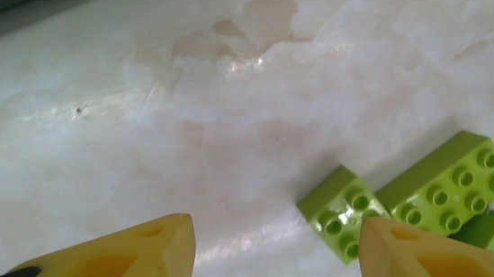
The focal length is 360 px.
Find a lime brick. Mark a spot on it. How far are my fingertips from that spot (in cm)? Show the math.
Where the fingertips would meet: pixel (277, 233), depth ≈ 9.4 cm
Lime brick: pixel (336, 207), depth ≈ 16.0 cm
Ahead = object depth − fingertip depth = 16.0 − 9.4 = 6.6 cm
Right of the fingertips ≈ 2.7 cm
Down from the fingertips ≈ 1.2 cm
Straight-line distance = √(ahead² + right² + down²) = √(6.6² + 2.7² + 1.2²) = 7.2 cm
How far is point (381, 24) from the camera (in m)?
0.17
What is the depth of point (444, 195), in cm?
17.0
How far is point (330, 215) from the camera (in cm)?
15.9
